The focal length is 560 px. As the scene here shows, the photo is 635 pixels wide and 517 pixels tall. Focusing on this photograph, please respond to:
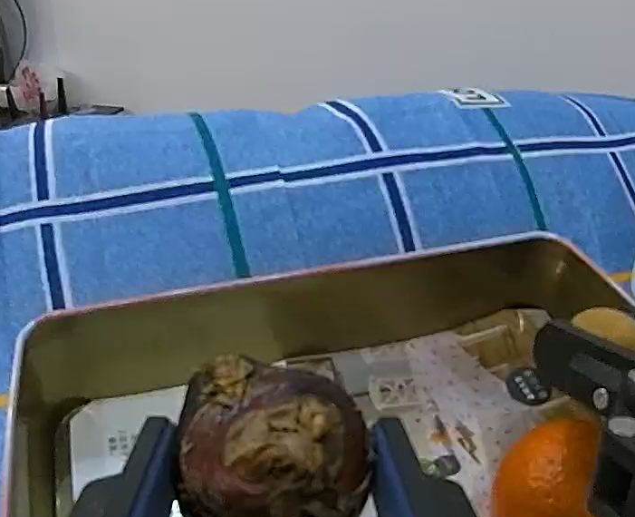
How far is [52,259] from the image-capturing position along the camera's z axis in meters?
0.21

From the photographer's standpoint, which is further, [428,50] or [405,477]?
[428,50]

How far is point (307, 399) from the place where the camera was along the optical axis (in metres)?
0.11

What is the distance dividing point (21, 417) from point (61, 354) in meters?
0.04

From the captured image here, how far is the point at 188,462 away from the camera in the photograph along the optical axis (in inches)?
4.02

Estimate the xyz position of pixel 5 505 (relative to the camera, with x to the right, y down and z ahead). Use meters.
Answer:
(-0.069, 0.055, 0.101)

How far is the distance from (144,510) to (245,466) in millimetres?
21

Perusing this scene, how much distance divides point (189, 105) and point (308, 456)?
4.575ft

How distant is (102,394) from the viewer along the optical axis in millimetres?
183

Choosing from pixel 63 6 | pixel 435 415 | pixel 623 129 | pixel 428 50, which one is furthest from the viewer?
pixel 63 6

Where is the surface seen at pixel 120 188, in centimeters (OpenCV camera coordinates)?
(-8.5, -3.1, 22.9)

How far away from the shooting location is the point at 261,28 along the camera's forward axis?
1.22 m

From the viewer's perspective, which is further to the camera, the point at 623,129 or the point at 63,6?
the point at 63,6

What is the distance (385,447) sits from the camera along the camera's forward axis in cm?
10.6

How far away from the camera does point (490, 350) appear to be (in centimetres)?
21.5

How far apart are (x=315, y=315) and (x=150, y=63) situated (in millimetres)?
1346

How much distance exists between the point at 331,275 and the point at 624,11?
3.571 ft

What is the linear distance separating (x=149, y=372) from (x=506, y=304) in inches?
5.75

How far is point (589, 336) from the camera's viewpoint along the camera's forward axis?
0.452 ft

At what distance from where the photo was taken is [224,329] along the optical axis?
0.599 feet

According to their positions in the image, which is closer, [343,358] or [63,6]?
[343,358]

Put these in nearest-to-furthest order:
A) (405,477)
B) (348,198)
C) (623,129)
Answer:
(405,477) → (348,198) → (623,129)

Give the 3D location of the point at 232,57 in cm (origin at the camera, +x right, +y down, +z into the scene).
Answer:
(-20.0, -49.1, 127.8)
